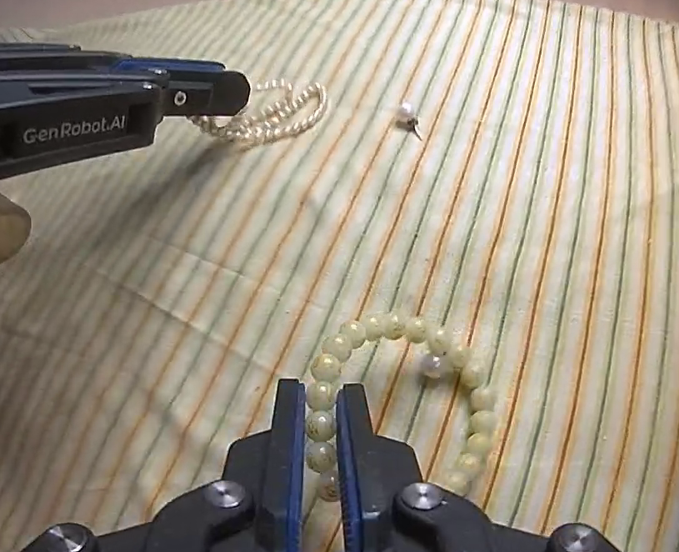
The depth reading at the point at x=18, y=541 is 14 cm.
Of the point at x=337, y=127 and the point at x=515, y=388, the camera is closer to the point at x=515, y=388.
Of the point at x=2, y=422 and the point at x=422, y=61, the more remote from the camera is the point at x=422, y=61.
